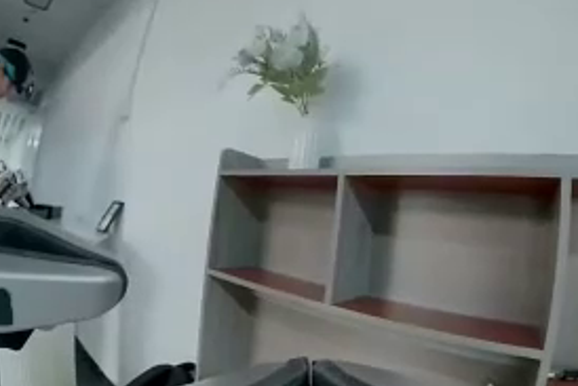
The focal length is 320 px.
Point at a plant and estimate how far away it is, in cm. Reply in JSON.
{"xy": [287, 62], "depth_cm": 60.9}
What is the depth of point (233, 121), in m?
0.928
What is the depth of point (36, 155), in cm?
309.3
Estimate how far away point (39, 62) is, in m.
3.125
